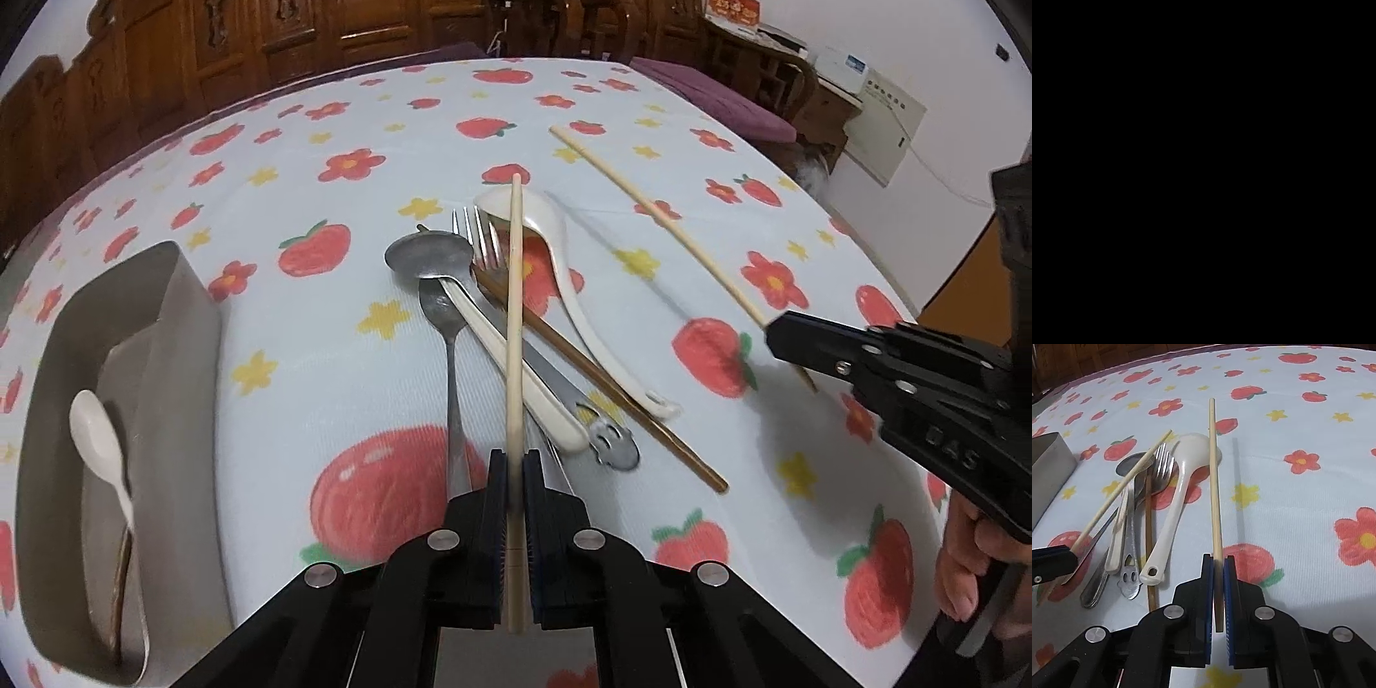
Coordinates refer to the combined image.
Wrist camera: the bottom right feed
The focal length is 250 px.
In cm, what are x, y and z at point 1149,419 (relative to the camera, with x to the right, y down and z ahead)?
(-8.3, -14.3, 34.9)

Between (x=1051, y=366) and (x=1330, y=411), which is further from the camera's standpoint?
(x=1051, y=366)

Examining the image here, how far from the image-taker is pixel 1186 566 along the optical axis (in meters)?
0.181

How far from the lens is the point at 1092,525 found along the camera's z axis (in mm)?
222

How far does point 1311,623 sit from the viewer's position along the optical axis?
13.3 cm

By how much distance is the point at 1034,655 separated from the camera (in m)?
0.156

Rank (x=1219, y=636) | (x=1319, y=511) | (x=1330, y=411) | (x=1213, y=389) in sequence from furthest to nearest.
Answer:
(x=1213, y=389) → (x=1330, y=411) → (x=1319, y=511) → (x=1219, y=636)

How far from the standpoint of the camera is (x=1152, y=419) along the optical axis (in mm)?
345

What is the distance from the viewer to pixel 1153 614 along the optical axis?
0.261 ft

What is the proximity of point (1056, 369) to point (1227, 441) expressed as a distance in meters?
1.917

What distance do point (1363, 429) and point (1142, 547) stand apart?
26.1 centimetres

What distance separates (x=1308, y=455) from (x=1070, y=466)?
0.981ft

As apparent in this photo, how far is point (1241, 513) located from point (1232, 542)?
0.027 metres

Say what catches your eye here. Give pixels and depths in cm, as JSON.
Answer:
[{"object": "strawberry-and-flower tablecloth", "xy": [1362, 480], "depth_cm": 18.6}]

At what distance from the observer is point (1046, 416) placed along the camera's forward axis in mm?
579

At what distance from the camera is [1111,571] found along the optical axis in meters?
0.187

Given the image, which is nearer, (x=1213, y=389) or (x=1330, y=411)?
(x=1330, y=411)

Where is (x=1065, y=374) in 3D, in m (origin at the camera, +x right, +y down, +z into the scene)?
(-1.045, -1.017, 1.416)
